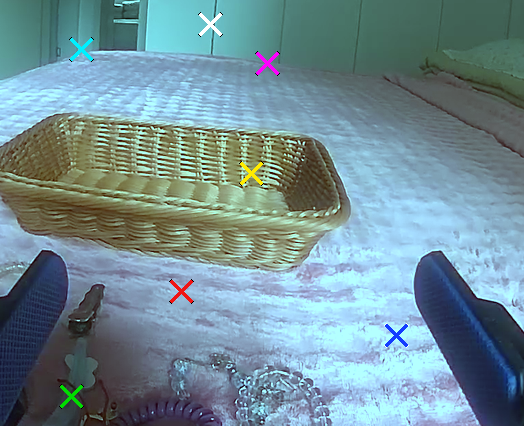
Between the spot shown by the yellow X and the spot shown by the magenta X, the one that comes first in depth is the spot shown by the yellow X.
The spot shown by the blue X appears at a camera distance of 265mm.
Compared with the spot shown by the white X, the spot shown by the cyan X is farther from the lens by 1561mm.
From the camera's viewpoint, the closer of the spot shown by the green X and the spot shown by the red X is the spot shown by the green X.
